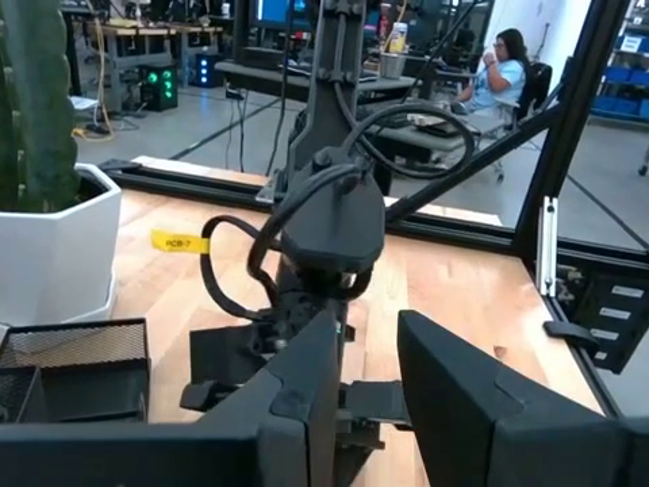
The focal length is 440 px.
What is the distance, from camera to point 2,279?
1.176 ft

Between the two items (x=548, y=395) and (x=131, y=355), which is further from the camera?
(x=131, y=355)

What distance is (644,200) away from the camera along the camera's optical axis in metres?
3.85

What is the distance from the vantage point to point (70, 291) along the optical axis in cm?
38.4

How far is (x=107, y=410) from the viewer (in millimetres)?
345

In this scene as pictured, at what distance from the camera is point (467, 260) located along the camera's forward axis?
67.1 cm

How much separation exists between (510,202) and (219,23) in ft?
13.41

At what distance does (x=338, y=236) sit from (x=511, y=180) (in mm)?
4097

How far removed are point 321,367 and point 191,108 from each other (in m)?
5.34

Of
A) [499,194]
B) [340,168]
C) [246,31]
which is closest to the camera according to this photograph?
[340,168]

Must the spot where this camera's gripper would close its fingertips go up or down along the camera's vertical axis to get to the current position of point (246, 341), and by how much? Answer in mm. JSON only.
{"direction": "down", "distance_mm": 41}

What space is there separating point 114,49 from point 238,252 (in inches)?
174.08

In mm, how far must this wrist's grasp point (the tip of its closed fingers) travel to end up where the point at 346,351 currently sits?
349

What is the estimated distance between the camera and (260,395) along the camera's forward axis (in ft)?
0.21

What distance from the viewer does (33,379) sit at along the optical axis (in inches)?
9.40

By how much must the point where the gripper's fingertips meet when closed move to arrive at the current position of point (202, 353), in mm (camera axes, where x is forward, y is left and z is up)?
(171, 89, -51)

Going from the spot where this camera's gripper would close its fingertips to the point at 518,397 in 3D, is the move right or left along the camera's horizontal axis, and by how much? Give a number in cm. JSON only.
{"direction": "right", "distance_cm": 1.8}

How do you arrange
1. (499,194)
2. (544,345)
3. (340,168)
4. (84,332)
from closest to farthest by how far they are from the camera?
(340,168) → (84,332) → (544,345) → (499,194)

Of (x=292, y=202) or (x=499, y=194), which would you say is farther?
(x=499, y=194)

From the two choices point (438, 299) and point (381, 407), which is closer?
point (381, 407)

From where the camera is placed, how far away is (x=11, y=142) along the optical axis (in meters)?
0.35

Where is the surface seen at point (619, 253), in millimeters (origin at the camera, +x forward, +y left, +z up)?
(717, -488, -17)

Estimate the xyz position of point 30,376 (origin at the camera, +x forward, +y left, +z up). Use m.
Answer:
(0.247, 0.168, -0.076)

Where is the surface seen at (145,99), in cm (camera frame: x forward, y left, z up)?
(463.8, 190.3, 152.9)

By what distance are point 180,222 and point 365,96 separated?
30.28 inches

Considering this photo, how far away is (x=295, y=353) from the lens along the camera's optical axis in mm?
80

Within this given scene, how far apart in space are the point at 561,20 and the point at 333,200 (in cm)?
500.0
